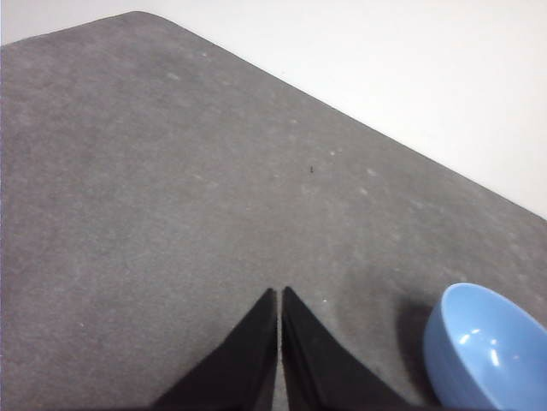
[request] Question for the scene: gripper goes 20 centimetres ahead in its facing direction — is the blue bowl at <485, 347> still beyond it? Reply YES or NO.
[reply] NO
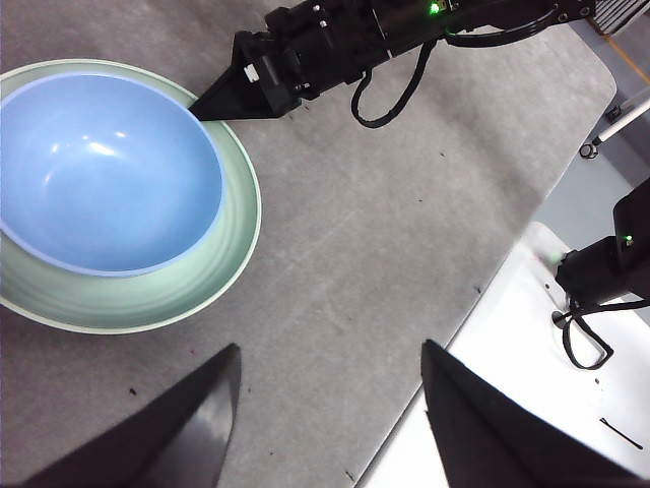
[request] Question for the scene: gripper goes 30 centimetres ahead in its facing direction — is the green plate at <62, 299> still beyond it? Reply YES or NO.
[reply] NO
